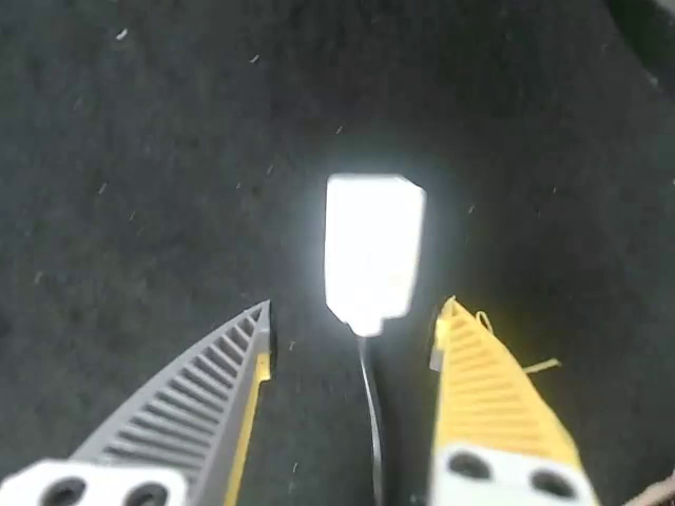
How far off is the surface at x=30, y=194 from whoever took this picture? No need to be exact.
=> about 18 centimeters
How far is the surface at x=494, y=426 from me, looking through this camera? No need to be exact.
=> about 9 centimeters
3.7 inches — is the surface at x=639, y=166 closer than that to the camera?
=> no
